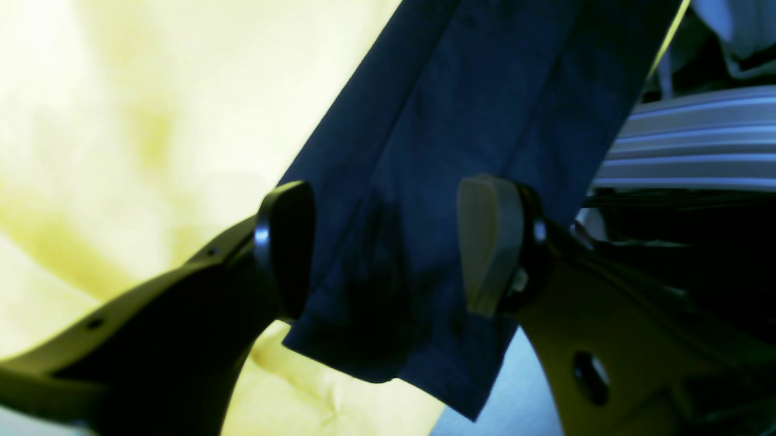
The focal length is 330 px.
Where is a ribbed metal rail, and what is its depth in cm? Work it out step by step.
Position in the image: (696, 139)
Edge pixels: (683, 97), (683, 188)
Size in pixels = 188 - 97 = 91 px
True size ≈ 7.9 cm
Distance from the camera = focal length · true size / size in pixels = 330 · 7.9 / 91 = 28.6 cm
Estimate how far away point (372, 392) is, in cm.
20.7
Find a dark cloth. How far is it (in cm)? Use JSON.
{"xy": [485, 108], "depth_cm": 20.5}
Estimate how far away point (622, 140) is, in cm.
31.1
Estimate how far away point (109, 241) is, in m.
0.146
